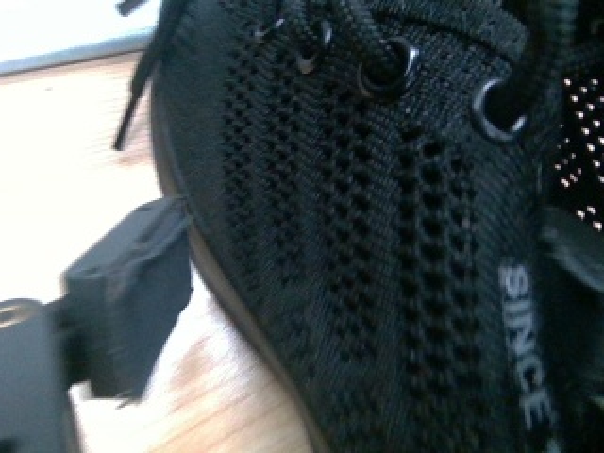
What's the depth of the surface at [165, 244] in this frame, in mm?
80
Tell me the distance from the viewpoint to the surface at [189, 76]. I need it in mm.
100
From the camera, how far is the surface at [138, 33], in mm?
170
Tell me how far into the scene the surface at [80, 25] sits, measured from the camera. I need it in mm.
168
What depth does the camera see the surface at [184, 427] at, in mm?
114
